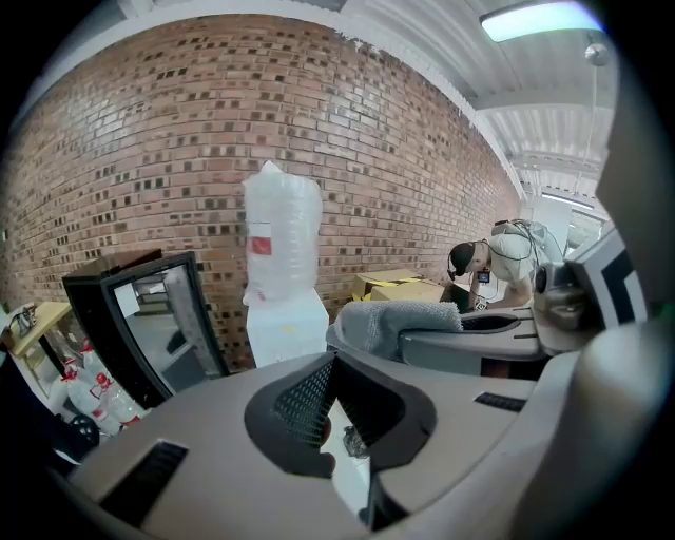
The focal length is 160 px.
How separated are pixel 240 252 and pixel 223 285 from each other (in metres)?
0.17

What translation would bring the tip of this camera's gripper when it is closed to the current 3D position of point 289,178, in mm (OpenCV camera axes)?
(-133, -285, 266)

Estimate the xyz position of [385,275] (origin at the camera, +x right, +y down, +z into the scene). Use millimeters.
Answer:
(256, 46, 822)

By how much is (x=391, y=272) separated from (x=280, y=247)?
2.183ft

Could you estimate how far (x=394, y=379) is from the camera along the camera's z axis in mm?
67

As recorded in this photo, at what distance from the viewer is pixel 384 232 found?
888 mm

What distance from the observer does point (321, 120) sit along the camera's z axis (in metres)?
0.57

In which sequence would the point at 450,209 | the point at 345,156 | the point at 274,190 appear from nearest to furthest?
the point at 274,190
the point at 345,156
the point at 450,209

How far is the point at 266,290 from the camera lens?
1.410 ft

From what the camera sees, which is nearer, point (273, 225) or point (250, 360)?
point (273, 225)

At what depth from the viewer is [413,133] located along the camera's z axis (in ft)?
2.48

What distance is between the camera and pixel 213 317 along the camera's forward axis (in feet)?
2.09

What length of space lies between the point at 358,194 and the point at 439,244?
2.752 feet

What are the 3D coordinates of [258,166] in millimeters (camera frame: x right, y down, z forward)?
(-320, -414, 548)

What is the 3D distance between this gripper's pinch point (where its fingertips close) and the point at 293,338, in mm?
424

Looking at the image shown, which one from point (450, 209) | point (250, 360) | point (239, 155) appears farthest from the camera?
point (450, 209)

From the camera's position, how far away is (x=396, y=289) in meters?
0.68

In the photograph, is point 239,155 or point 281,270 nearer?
point 281,270

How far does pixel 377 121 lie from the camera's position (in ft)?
2.16

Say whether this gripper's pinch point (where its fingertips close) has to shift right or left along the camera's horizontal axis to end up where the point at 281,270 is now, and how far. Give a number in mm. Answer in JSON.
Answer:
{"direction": "left", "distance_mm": 164}

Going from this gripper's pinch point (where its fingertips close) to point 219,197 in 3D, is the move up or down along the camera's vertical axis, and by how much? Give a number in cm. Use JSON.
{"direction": "up", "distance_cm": 33.4}

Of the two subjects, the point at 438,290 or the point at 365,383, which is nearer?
the point at 365,383

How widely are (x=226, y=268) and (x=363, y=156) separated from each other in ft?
2.75

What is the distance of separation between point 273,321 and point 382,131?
1029 mm

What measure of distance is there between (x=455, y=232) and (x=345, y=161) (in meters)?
1.17

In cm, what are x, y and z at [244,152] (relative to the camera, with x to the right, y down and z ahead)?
(-37.6, -46.6, 50.7)

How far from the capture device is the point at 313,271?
1.709ft
